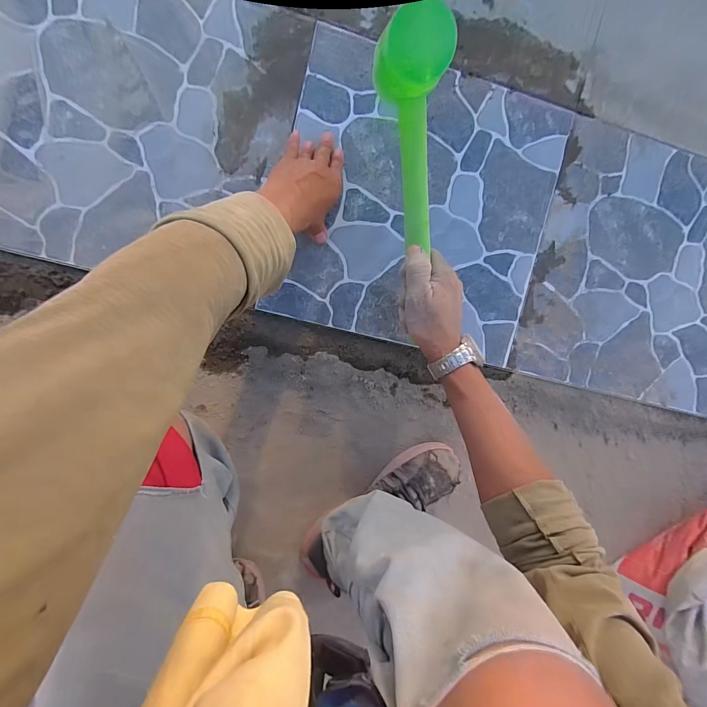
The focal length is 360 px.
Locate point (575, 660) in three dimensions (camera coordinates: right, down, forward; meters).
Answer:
(0.127, 0.175, 0.206)

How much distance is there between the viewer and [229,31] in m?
0.48

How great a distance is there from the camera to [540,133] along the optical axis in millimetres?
541

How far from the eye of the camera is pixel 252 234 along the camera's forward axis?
27.9 centimetres

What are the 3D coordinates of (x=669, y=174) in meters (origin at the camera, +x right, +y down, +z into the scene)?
(0.495, -0.280, 0.567)

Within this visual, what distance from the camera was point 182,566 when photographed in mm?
359

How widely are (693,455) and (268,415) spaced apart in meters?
0.76

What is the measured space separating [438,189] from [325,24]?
0.866 ft

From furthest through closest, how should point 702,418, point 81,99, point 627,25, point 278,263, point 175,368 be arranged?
point 702,418, point 627,25, point 81,99, point 278,263, point 175,368

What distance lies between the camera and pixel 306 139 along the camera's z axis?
0.50m

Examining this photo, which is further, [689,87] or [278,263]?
[689,87]

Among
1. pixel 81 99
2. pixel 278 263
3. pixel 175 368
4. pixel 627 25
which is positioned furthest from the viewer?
pixel 627 25

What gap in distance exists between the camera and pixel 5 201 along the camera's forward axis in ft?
1.55

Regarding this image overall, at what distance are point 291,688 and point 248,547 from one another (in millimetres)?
523

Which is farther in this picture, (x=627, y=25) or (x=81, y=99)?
(x=627, y=25)

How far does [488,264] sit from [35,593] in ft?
1.91

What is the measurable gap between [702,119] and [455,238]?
0.44 m

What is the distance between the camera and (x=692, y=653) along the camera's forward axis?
1.738 feet

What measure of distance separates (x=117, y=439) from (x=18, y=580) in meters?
0.05

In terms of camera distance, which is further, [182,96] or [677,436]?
[677,436]

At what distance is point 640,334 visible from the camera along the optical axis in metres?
0.59

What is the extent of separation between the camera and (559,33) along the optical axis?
52.9 centimetres

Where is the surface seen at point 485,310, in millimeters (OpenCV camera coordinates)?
(206, -67, 565)
